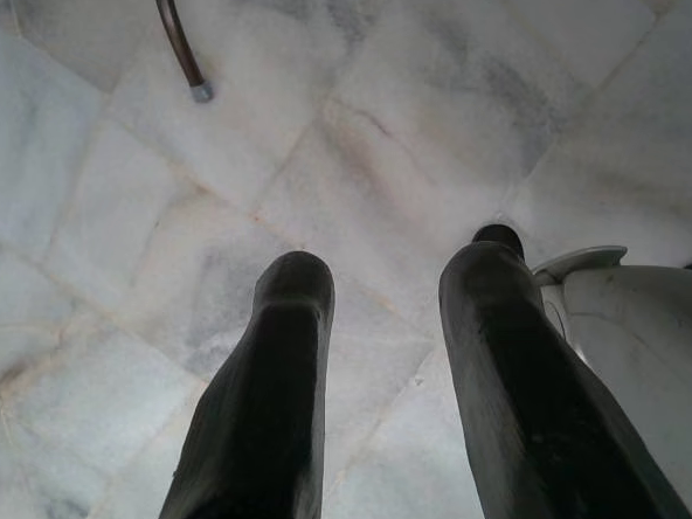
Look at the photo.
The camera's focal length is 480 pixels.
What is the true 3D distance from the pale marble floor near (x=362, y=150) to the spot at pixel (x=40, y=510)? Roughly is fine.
From the pale marble floor near (x=362, y=150) to the spot at pixel (x=40, y=510) it is 73 cm.
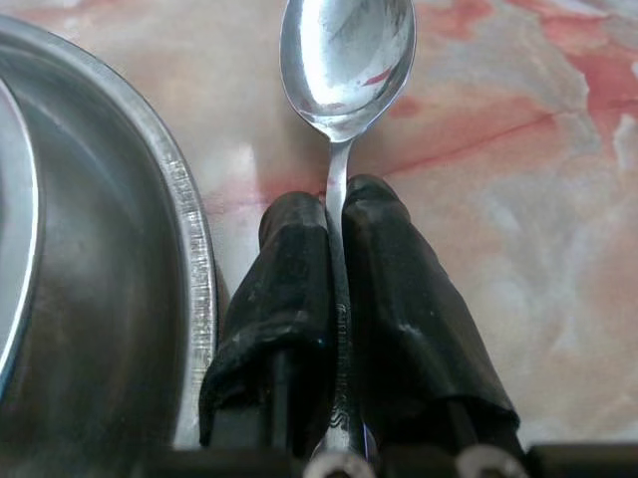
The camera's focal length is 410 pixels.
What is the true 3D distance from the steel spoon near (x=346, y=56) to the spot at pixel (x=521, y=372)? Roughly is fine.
From the steel spoon near (x=346, y=56) to the spot at pixel (x=521, y=372) it is 10 cm.
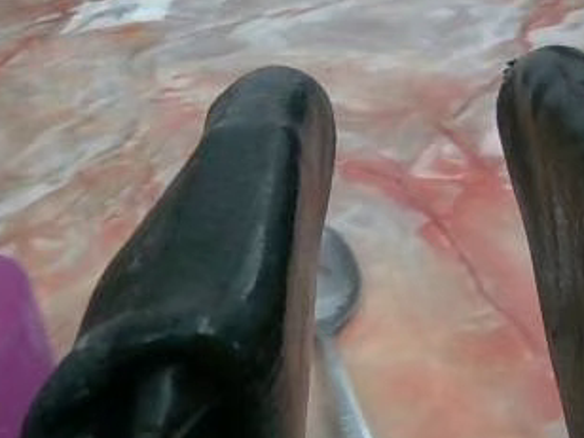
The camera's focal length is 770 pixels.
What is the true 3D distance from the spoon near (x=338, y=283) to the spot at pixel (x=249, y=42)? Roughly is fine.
From the spoon near (x=338, y=283) to the spot at pixel (x=249, y=42) it is 35 cm.
